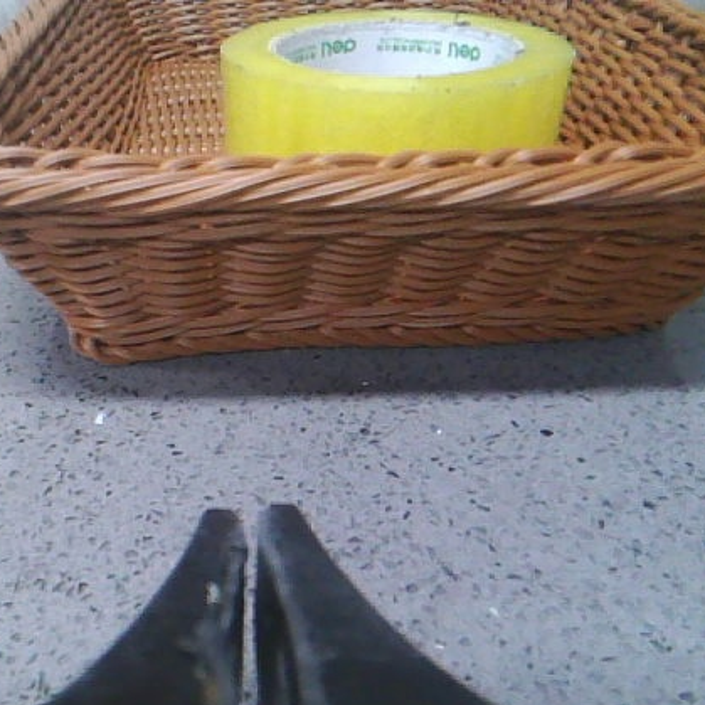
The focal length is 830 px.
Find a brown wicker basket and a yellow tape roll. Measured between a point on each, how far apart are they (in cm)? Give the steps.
Brown wicker basket: pixel (84, 135), depth ≈ 31.2 cm
Yellow tape roll: pixel (381, 83), depth ≈ 23.2 cm
Difference across the image ≈ 9.8 cm
Depth difference = 31.2 − 23.2 = 8.0 cm
Total distance = √(difference across the image² + depth difference²) = √(9.8² + 8.0²) = 12.7 cm
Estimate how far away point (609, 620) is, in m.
0.165
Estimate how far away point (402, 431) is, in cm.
21.3
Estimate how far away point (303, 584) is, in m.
0.087
